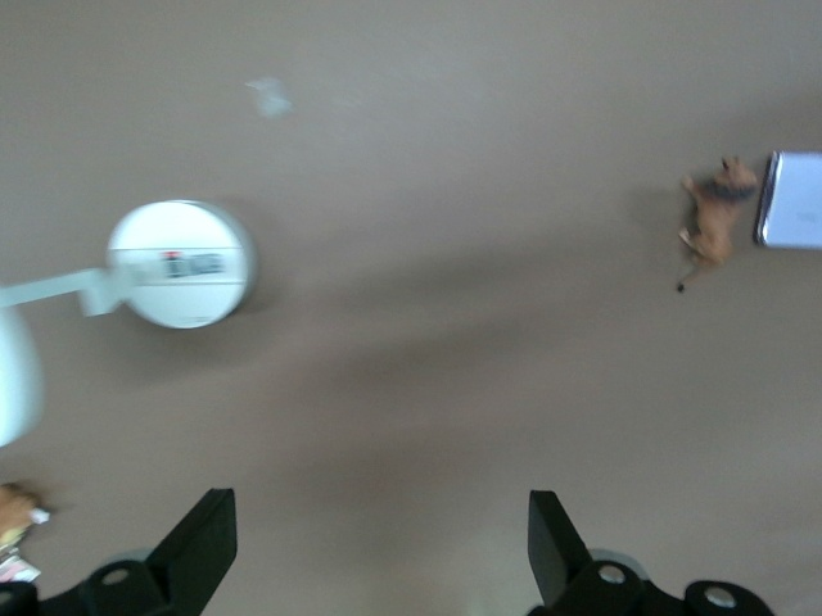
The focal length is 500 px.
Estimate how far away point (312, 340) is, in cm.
50.7
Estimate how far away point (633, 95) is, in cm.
45.0
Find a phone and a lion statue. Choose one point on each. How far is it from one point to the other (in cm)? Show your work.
Phone: pixel (794, 198), depth ≈ 46.7 cm
Lion statue: pixel (713, 222), depth ≈ 44.0 cm
Offset in the image plane ≈ 9.7 cm
Depth offset = 46.7 - 44.0 = 2.7 cm
Distance = √(offset in the image plane² + depth offset²) = √(9.7² + 2.7²) = 10.1 cm
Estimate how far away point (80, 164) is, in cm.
45.6
